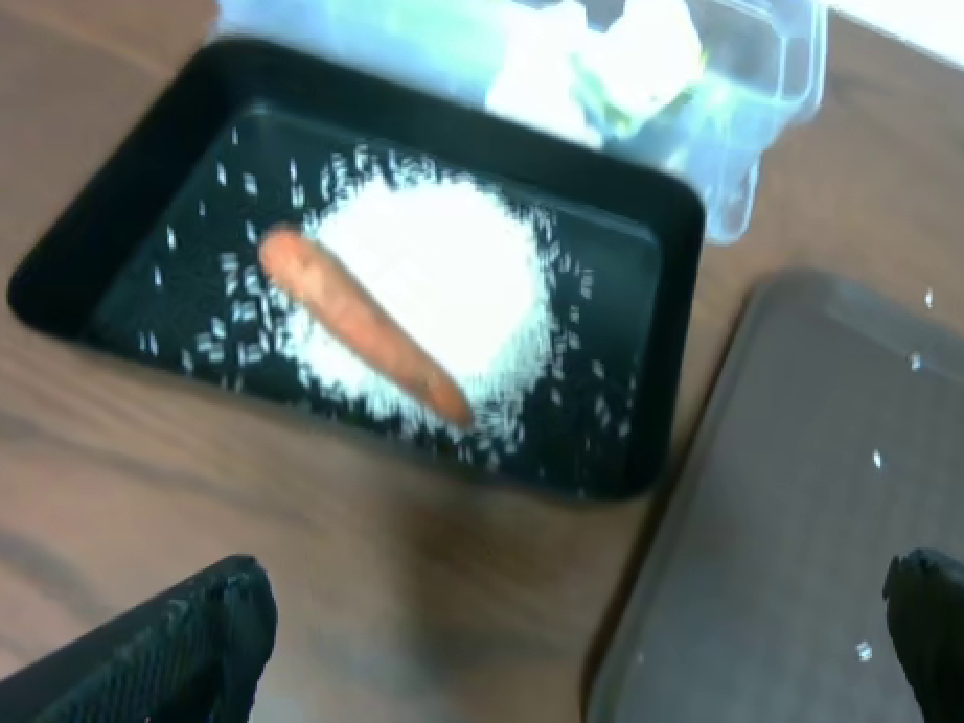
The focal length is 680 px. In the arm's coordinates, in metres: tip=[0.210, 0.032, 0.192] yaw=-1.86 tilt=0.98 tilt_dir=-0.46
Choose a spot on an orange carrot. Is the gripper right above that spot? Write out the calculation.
Orange carrot: at (300, 264)
Spot straight below the gripper: (448, 669)
Offset right in the picture ≈ -0.084 m
Offset up in the picture ≈ 0.164 m
Picture right, in the arm's axes = (cos(yaw), sin(yaw)) = (cos(-1.86), sin(-1.86)) = (-0.285, -0.958)
Picture up, in the arm's axes = (-sin(yaw), cos(yaw)) = (0.958, -0.285)
Move = offset right × picture right + offset up × picture up = -0.084 × (-0.285, -0.958) + 0.164 × (0.958, -0.285) = (0.181, 0.034) m
New position = tip + move = (0.210, 0.032) + (0.181, 0.034) = (0.391, 0.066) m
Distance to move = √(0.181² + 0.034²) = 0.184 m
Lined up (within 0.02 m)? 0.184 ≥ 0.02, so no
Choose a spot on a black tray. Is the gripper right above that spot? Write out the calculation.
Black tray: at (262, 107)
Spot straight below the gripper: (448, 669)
Offset right in the picture ≈ -0.130 m
Offset up in the picture ≈ 0.283 m
Picture right, in the arm's axes = (cos(yaw), sin(yaw)) = (cos(-1.86), sin(-1.86)) = (-0.285, -0.958)
Picture up, in the arm's axes = (-sin(yaw), cos(yaw)) = (0.958, -0.285)
Move = offset right × picture right + offset up × picture up = -0.130 × (-0.285, -0.958) + 0.283 × (0.958, -0.285) = (0.308, 0.044) m
New position = tip + move = (0.210, 0.032) + (0.308, 0.044) = (0.518, 0.076) m
Distance to move = √(0.308² + 0.044²) = 0.311 m
Lined up (within 0.02 m)? 0.311 ≥ 0.02, so no
